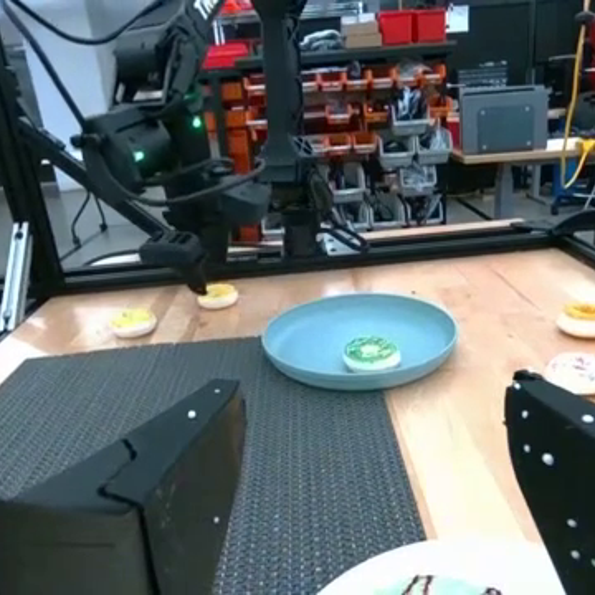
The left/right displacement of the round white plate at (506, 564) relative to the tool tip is seventy-four millimetres right.
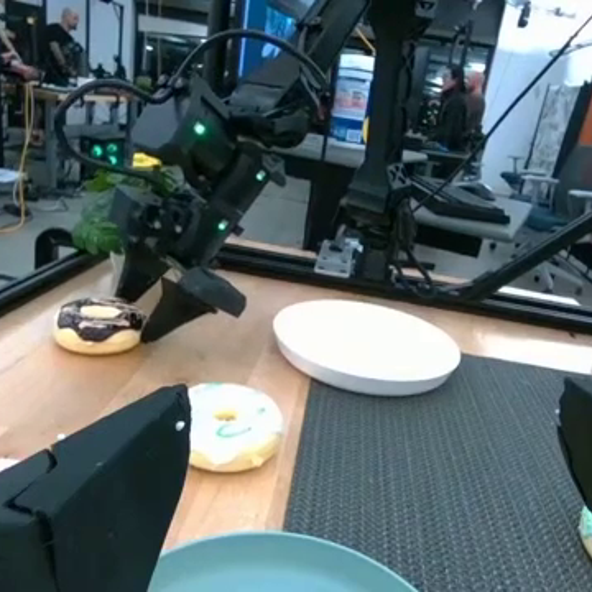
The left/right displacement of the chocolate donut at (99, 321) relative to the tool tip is two hundred fifteen millimetres left.
